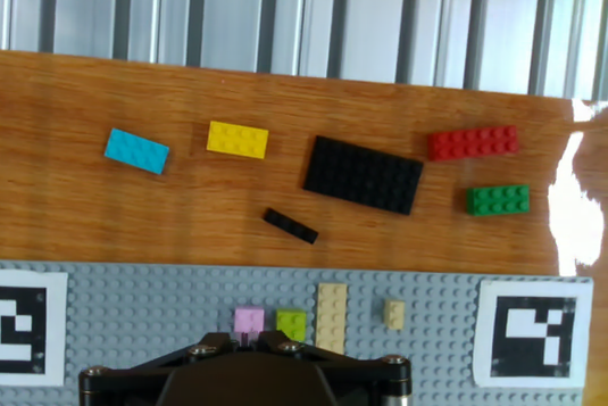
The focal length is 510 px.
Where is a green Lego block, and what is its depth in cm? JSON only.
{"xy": [490, 200], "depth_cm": 29.3}
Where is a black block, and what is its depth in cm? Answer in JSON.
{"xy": [359, 174], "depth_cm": 29.1}
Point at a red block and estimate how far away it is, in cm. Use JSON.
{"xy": [490, 140], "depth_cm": 28.9}
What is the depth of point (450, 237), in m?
0.303
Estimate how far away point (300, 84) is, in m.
0.291
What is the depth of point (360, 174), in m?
0.291
